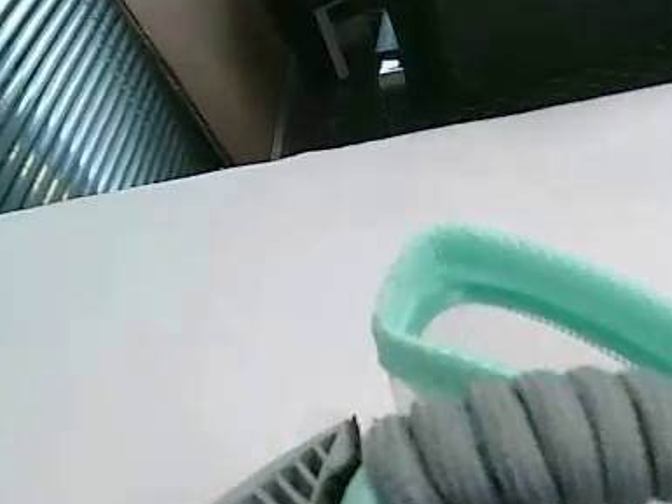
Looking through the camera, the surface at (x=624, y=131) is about 48.0 centimetres away.
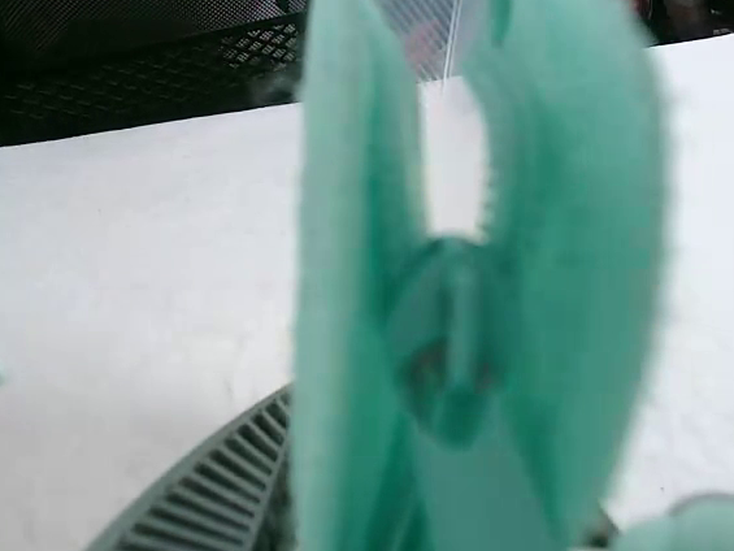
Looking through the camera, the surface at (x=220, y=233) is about 34.7 centimetres away.
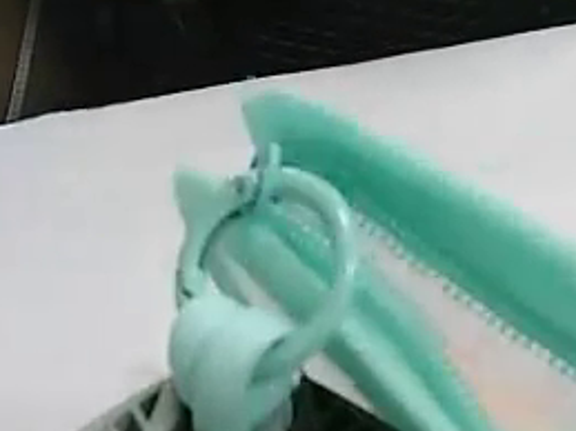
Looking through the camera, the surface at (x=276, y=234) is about 13.8 centimetres away.
